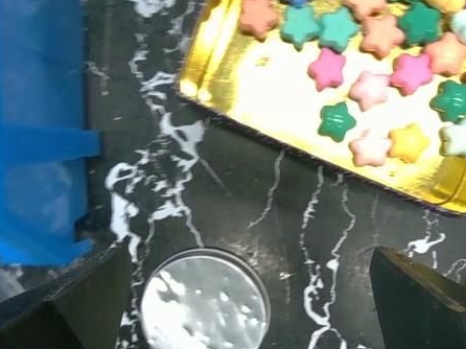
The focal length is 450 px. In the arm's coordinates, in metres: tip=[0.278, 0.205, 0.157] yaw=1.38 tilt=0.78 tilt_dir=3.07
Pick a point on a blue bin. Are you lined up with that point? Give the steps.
Blue bin: at (31, 143)
Spot straight below the gripper: (275, 208)
Gap right in the picture ≈ -0.111 m
Gap up in the picture ≈ 0.040 m
Picture right, in the arm's axes = (cos(yaw), sin(yaw)) = (cos(1.38), sin(1.38)) = (0.190, 0.982)
Picture up, in the arm's axes = (-sin(yaw), cos(yaw)) = (-0.982, 0.190)
Move = gap right × picture right + gap up × picture up = -0.111 × (0.190, 0.982) + 0.040 × (-0.982, 0.190) = (-0.060, -0.101) m
Goal = tip + move = (0.278, 0.205) + (-0.060, -0.101) = (0.218, 0.104) m
Length of the move = √((-0.060)² + (-0.101)²) = 0.117 m
Lined up (within 0.02 m)? 0.117 ≥ 0.02, so no
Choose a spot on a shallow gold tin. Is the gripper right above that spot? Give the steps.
Shallow gold tin: at (243, 77)
Spot straight below the gripper: (275, 208)
Gap right in the picture ≈ -0.019 m
Gap up in the picture ≈ 0.081 m
Picture right, in the arm's axes = (cos(yaw), sin(yaw)) = (cos(1.38), sin(1.38)) = (0.190, 0.982)
Picture up, in the arm's axes = (-sin(yaw), cos(yaw)) = (-0.982, 0.190)
Move = gap right × picture right + gap up × picture up = -0.019 × (0.190, 0.982) + 0.081 × (-0.982, 0.190) = (-0.083, -0.003) m
Goal = tip + move = (0.278, 0.205) + (-0.083, -0.003) = (0.195, 0.202) m
Length of the move = √((-0.083)² + (-0.003)²) = 0.083 m
Lined up (within 0.02 m)? 0.083 ≥ 0.02, so no
